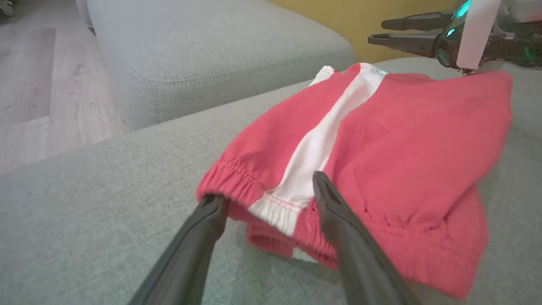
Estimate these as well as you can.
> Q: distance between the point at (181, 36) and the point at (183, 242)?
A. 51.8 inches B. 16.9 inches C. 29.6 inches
B. 16.9 inches
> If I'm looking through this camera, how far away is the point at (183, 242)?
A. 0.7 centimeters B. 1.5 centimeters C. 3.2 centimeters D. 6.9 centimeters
D. 6.9 centimeters
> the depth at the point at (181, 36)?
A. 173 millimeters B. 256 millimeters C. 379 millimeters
C. 379 millimeters
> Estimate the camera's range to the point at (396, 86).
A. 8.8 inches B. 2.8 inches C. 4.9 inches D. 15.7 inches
A. 8.8 inches
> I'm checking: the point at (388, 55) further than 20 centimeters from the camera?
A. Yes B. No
A. Yes
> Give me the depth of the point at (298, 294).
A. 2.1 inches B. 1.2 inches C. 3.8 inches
C. 3.8 inches
